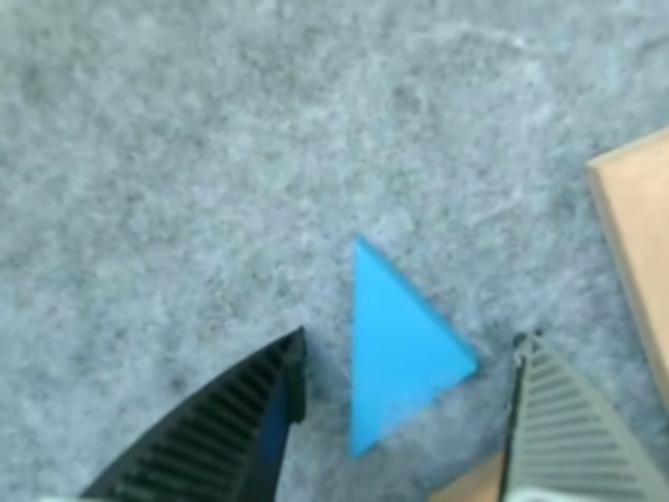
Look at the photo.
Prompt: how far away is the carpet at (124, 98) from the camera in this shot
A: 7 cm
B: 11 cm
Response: B

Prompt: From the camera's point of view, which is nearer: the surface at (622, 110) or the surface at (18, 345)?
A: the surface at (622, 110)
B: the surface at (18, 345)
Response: A

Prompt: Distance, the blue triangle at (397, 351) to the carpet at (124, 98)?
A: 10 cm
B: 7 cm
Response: B

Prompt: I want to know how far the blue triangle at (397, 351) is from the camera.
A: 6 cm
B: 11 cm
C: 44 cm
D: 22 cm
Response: B

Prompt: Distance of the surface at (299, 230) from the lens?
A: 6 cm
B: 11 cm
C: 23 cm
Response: B

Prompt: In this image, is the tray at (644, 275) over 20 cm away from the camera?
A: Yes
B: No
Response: B

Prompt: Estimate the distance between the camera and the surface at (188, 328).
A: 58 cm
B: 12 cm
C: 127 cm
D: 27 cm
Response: B

